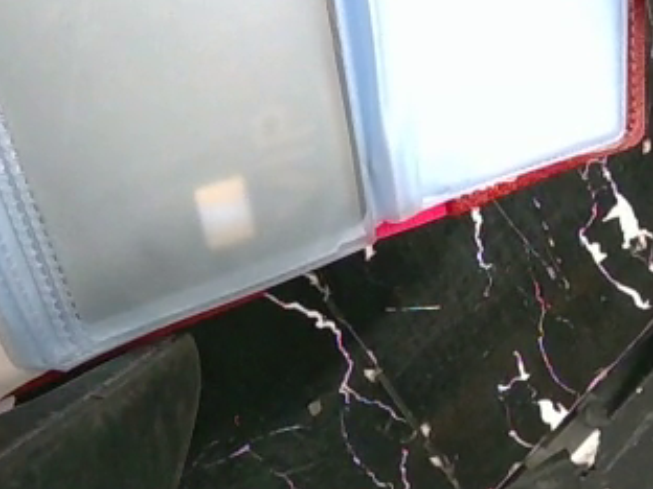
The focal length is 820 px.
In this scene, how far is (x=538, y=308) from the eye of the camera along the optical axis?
20.5 cm

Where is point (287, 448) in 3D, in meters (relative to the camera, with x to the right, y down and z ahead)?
(-0.008, 0.044, 0.178)

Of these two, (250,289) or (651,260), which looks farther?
(651,260)

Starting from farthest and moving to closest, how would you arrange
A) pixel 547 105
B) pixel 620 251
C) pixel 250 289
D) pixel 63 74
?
pixel 620 251, pixel 547 105, pixel 250 289, pixel 63 74

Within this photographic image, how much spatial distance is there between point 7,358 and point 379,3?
8.4 centimetres

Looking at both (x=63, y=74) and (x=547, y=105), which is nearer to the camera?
(x=63, y=74)

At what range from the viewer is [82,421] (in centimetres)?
10.7

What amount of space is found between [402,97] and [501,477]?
11.8 cm

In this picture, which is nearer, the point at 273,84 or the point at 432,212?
the point at 273,84

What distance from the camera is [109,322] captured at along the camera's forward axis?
0.452 feet

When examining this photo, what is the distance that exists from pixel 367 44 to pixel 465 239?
5.8cm

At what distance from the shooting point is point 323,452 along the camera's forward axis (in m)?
0.183

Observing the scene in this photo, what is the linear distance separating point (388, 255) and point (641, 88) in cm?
7.2

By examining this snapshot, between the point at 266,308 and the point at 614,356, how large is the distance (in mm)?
115

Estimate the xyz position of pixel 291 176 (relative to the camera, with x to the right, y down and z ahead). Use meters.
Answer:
(-0.006, -0.012, 0.145)

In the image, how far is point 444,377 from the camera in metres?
0.195

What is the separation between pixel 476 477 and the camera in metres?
0.213

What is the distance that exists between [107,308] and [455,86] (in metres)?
0.074

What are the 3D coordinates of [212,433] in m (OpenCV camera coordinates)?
(-0.022, 0.038, 0.167)

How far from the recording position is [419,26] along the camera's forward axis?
5.83 inches

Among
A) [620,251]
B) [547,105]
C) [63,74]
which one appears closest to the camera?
[63,74]

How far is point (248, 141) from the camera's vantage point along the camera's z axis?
140 mm

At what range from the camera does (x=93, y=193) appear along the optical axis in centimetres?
13.1
